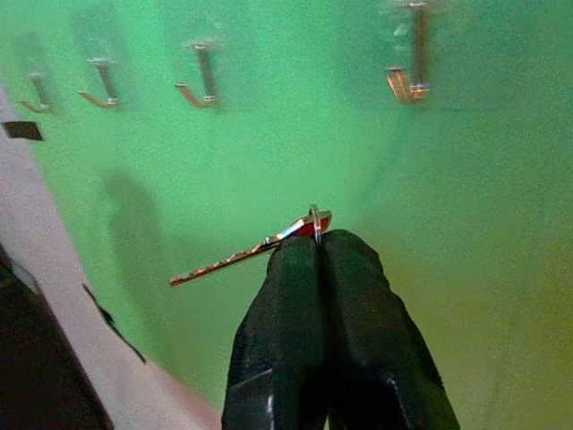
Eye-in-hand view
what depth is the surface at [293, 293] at 6.9 centimetres
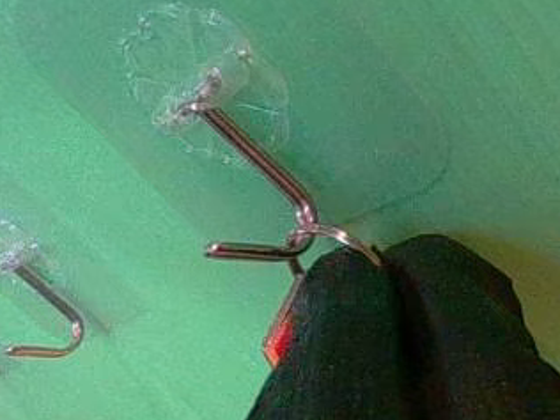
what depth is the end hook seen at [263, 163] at 10.0 centimetres
